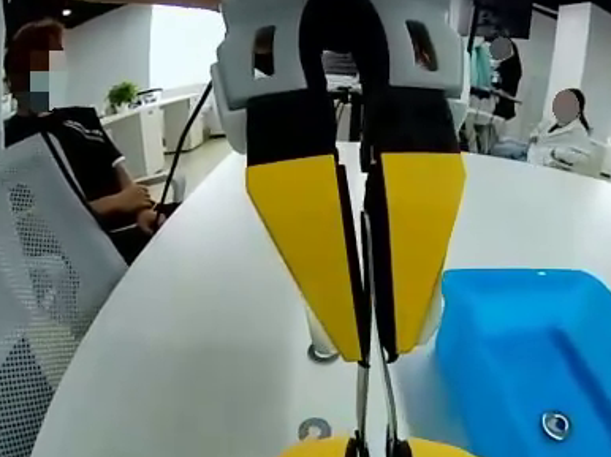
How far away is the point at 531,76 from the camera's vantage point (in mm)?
3292

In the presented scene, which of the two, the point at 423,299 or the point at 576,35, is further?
the point at 576,35

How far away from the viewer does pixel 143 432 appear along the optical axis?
13.9 cm

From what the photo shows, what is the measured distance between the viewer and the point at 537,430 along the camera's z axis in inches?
4.64

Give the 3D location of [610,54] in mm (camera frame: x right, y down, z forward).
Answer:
(3292, -2372, 2314)

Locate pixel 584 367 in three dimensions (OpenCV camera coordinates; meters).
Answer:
(0.179, 0.086, 0.146)

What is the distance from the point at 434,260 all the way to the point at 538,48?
15.834ft

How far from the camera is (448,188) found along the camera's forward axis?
2.86 inches

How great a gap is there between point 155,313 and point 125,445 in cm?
10.7

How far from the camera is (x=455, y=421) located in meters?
0.137

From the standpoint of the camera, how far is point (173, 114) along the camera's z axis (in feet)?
11.950

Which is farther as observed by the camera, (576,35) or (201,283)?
(576,35)

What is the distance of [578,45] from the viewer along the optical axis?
97.79 inches

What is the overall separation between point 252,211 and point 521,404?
325 millimetres

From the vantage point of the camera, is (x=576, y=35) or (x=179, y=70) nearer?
(x=576, y=35)

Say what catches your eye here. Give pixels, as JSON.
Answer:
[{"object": "tweezers", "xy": [361, 405]}]

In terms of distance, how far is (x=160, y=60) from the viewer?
12.817ft

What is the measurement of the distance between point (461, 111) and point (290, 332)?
166 mm
